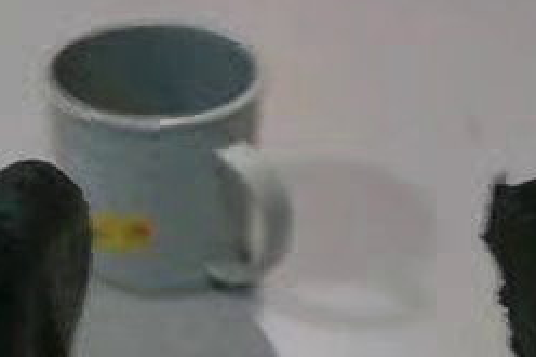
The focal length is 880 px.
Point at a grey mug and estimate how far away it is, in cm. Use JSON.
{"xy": [173, 208], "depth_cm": 30.4}
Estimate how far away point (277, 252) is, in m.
0.294
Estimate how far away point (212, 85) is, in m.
0.346
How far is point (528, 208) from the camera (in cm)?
9.4
